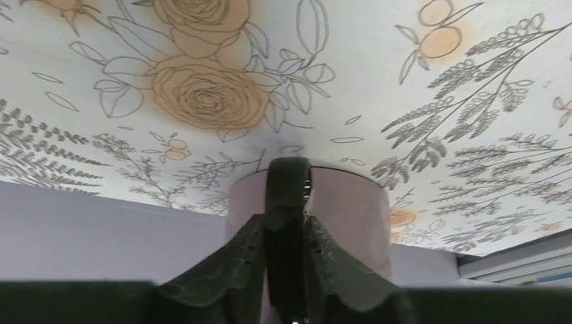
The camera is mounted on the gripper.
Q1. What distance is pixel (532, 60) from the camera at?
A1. Around 0.106 m

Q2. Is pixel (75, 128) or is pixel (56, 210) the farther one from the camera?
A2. Pixel (56, 210)

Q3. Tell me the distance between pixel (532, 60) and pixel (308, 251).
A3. Around 0.086 m

